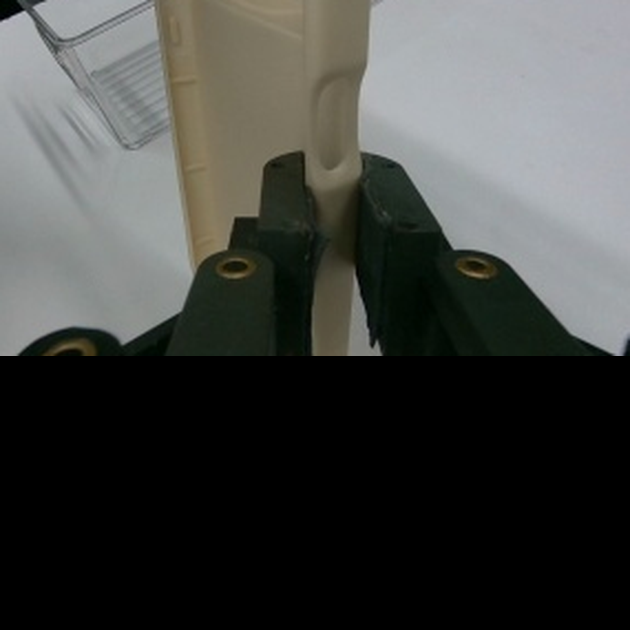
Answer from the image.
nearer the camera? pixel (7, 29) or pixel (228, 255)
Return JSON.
{"answer": "pixel (228, 255)"}
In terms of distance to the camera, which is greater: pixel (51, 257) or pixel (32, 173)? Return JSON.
{"answer": "pixel (32, 173)"}
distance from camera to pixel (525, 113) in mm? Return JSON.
{"answer_mm": 243}
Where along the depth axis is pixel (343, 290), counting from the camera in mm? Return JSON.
{"answer_mm": 98}
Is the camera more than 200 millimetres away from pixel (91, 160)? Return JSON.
{"answer": true}
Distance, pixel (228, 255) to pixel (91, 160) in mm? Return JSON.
{"answer_mm": 224}
